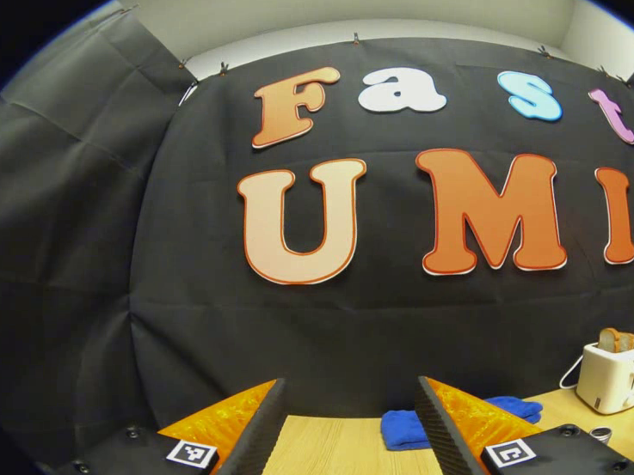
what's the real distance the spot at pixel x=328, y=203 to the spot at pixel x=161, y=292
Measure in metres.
Somewhere around 0.496 m.

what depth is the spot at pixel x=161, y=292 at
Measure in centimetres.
About 62.6 cm from the camera.

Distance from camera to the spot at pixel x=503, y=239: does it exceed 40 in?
nope

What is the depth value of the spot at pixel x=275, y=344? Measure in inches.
Looks like 22.7 in.

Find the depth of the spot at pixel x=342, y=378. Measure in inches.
Close to 21.3 in.

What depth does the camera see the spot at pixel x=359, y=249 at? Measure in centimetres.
57.9 cm from the camera.

